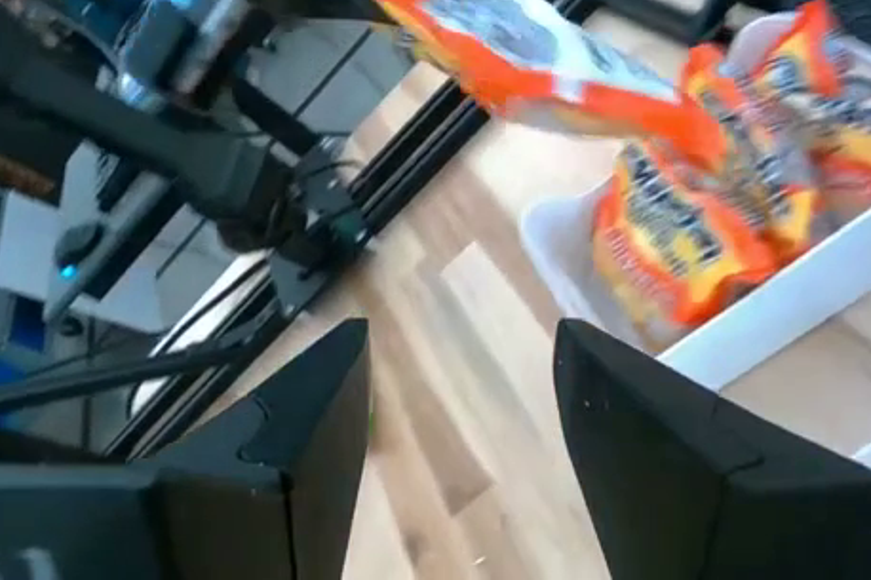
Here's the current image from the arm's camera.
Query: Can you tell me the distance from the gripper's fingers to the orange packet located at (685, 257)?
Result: Approx. 24.3 centimeters.
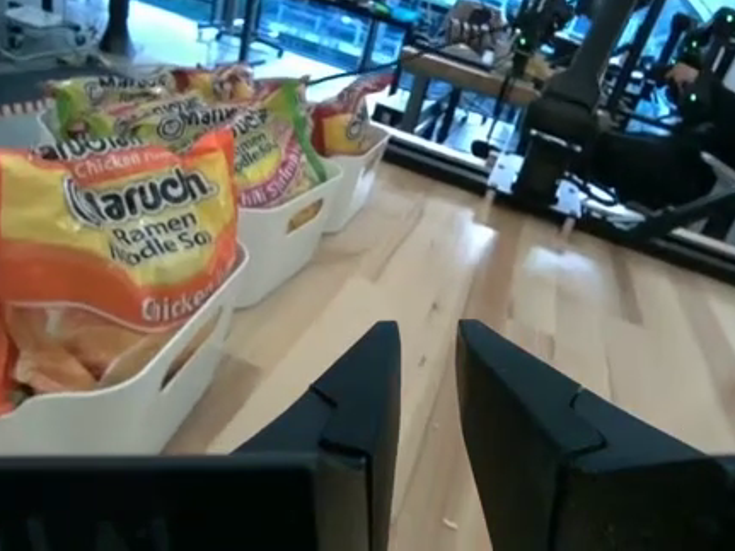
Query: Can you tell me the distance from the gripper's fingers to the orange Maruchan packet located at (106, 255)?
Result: Approx. 14.7 centimeters.
